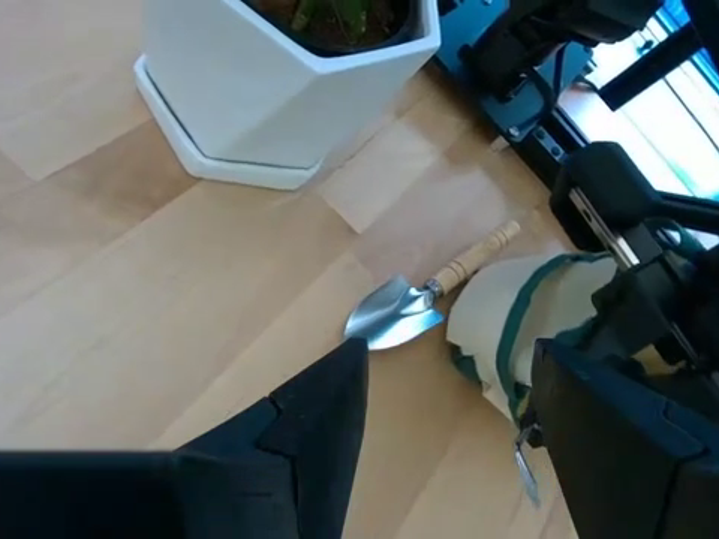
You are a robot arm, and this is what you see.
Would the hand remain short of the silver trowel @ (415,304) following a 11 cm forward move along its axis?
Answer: Yes
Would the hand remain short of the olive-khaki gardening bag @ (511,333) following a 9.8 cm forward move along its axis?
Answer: Yes
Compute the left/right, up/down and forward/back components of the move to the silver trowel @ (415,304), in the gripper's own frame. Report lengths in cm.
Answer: 0.3 cm left, 8.0 cm down, 21.5 cm forward
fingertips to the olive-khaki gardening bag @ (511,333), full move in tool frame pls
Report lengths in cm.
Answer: 4.8 cm right, 6.6 cm down, 14.4 cm forward
